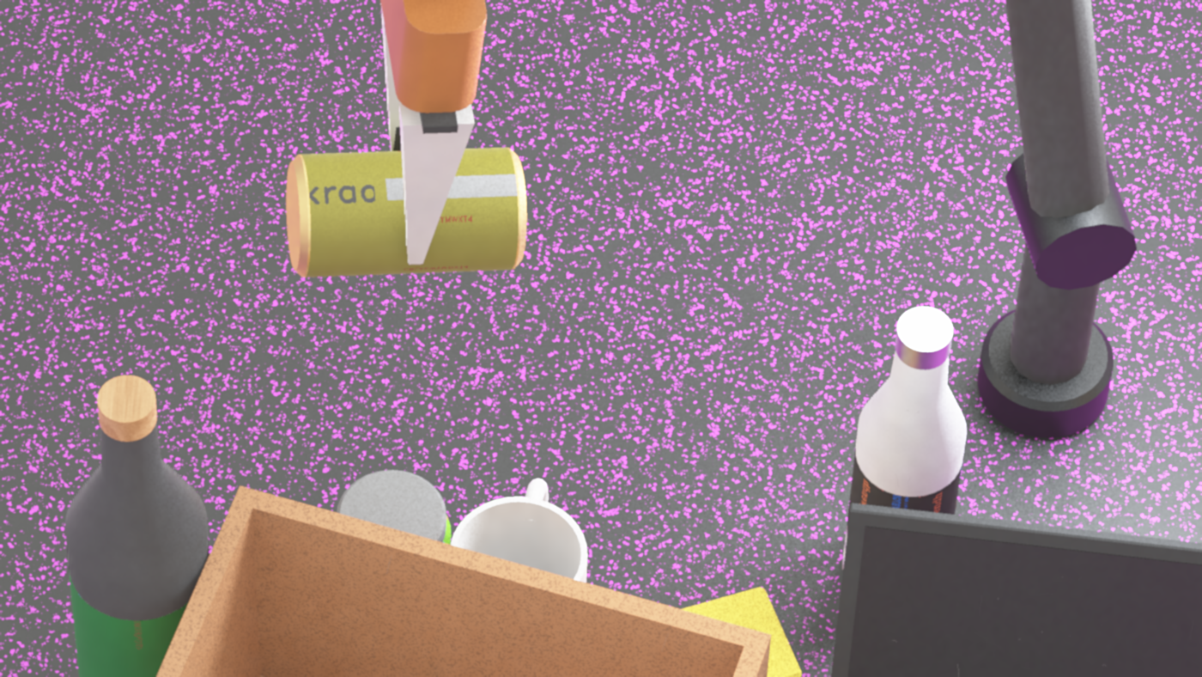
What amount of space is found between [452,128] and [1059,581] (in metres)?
0.42

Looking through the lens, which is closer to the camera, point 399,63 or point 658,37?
point 399,63

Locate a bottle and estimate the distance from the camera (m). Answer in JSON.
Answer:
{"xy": [131, 542], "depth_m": 2.801}

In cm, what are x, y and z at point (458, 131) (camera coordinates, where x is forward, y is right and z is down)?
(274.0, -7.3, -10.7)

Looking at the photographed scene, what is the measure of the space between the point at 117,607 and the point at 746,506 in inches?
16.66

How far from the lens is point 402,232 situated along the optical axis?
282.8 centimetres

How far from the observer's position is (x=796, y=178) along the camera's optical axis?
322.3 cm

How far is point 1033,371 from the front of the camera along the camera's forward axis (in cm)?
308.7

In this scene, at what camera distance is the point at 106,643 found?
2869 millimetres

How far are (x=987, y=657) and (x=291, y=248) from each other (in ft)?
1.43

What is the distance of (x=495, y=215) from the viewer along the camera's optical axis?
2.83 meters

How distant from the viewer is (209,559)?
2.84m

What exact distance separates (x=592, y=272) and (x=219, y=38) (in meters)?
0.29

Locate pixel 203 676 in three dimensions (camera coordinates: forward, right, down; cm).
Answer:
(285.4, -21.4, 18.2)

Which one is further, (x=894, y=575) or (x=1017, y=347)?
(x=1017, y=347)

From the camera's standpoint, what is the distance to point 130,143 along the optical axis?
10.580ft

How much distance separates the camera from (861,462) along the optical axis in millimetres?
2951

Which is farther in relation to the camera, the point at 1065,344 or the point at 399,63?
the point at 1065,344
